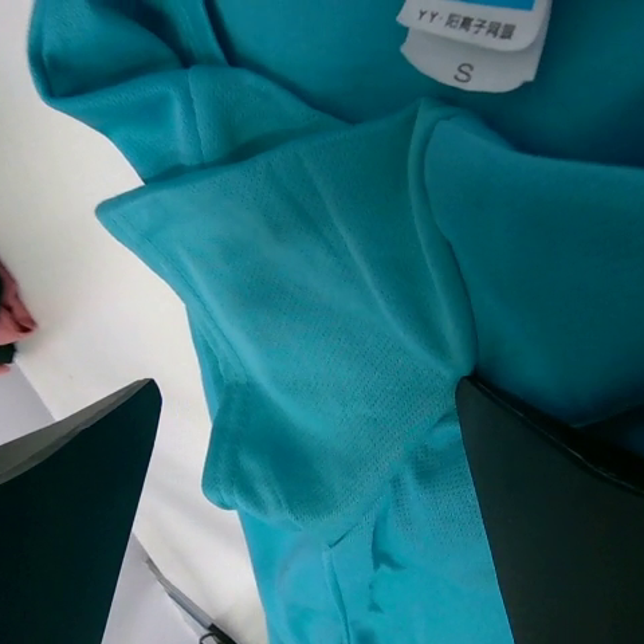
left or right of the gripper, the teal cloth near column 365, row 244?
right
How far is it, along the gripper's heading, from the fingertips to the teal cloth? [metres]
0.021
